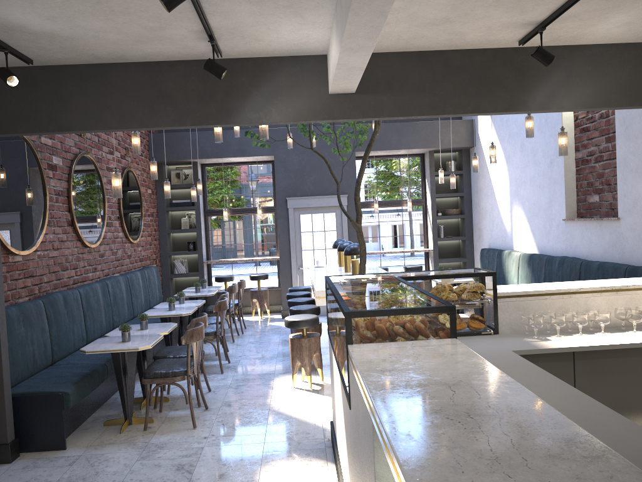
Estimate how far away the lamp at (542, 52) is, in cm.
384.7
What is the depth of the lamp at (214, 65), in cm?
375.2
